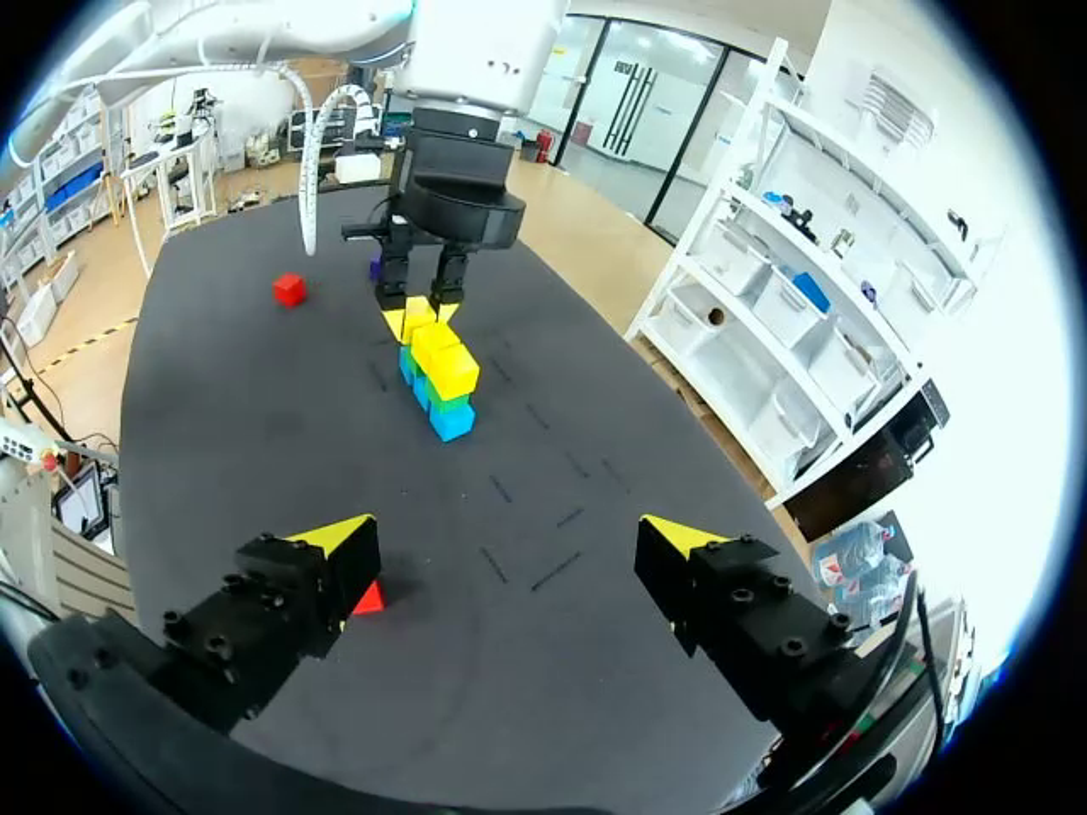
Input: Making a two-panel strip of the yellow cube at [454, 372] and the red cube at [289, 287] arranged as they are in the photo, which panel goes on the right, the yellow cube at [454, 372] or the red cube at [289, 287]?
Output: the yellow cube
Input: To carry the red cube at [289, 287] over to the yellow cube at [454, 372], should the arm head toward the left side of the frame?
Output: no
